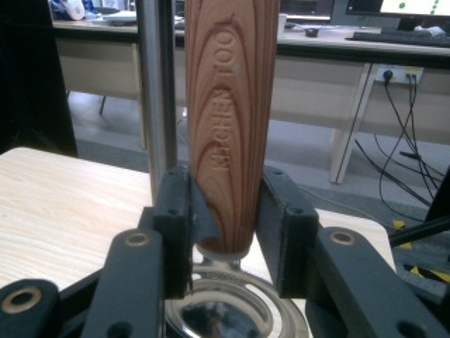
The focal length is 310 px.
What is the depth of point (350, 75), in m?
1.405
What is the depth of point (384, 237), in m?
0.471
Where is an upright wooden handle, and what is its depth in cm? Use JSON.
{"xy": [232, 106], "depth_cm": 8.3}
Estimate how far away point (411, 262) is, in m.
1.306
